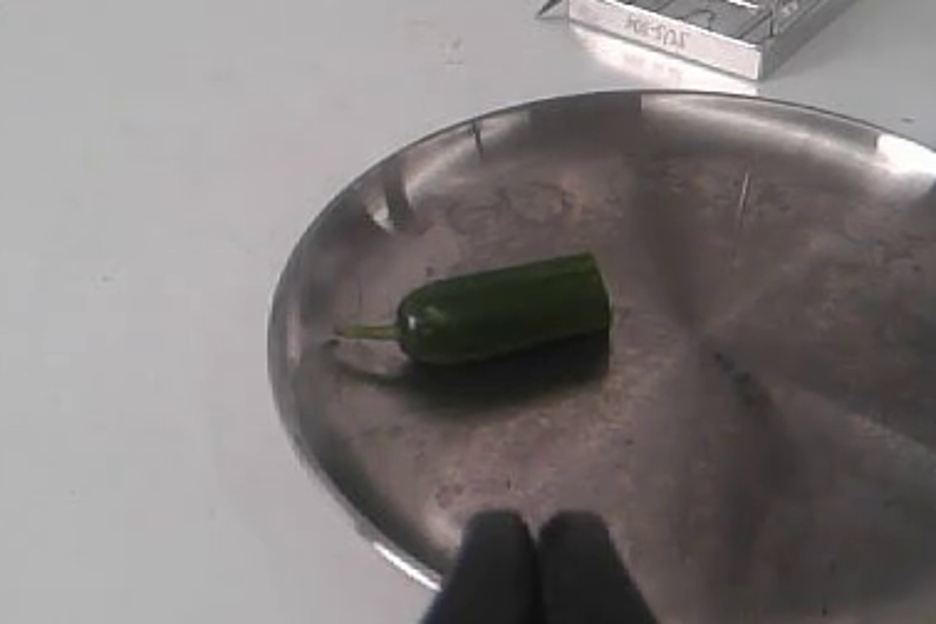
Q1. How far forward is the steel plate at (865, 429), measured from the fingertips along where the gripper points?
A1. Around 20.7cm forward.

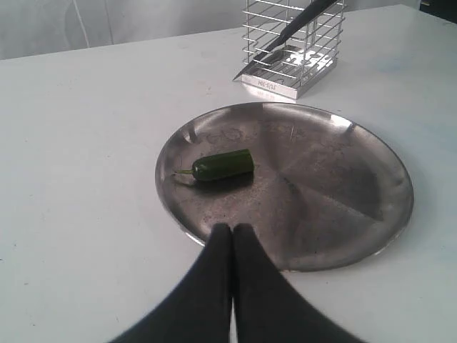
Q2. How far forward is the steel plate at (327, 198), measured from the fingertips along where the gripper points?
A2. Around 20.9cm forward.

